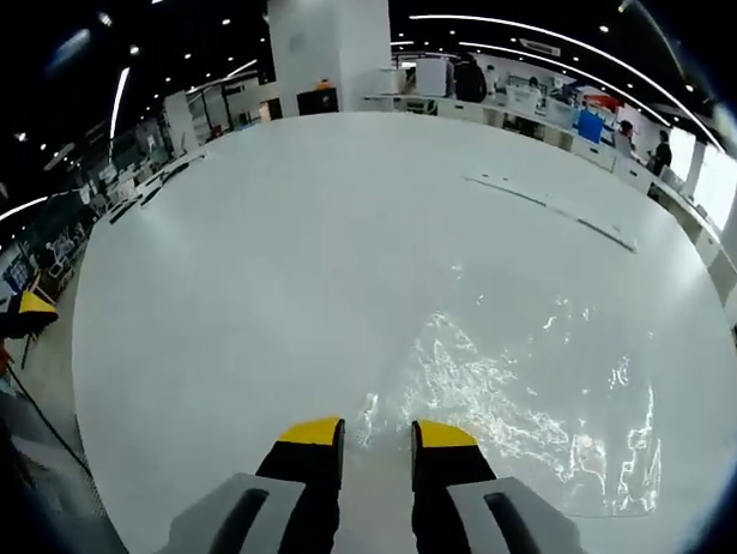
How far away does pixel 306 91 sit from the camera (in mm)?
2284

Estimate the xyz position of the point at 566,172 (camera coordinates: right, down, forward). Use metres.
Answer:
(0.480, -0.274, 0.441)

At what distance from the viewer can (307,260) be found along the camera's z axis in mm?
230

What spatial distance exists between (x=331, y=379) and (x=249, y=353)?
66 millimetres

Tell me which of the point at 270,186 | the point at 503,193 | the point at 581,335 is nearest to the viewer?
the point at 581,335

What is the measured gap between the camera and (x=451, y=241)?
236 mm

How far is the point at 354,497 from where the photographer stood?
3.67 inches

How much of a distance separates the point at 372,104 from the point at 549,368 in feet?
10.46

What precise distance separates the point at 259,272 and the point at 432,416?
190 millimetres

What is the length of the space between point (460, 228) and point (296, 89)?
318.5 centimetres

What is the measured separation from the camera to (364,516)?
0.09 metres

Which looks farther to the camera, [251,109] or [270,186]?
[251,109]

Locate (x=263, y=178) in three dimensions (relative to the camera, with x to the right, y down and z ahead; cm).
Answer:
(-19.8, -19.0, 42.2)

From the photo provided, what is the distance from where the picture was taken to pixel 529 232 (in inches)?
9.71

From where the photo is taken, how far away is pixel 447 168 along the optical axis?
387 mm

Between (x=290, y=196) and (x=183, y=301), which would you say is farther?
(x=290, y=196)

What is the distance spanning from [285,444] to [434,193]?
0.32 m

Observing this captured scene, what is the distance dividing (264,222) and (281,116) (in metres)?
3.41

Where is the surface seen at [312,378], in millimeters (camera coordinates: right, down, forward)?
(-36, 63, 147)

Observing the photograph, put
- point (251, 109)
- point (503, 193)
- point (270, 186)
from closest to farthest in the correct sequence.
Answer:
point (503, 193) → point (270, 186) → point (251, 109)

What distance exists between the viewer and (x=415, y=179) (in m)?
0.35

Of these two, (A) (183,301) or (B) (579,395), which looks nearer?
(B) (579,395)

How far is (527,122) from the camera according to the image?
9.265 feet
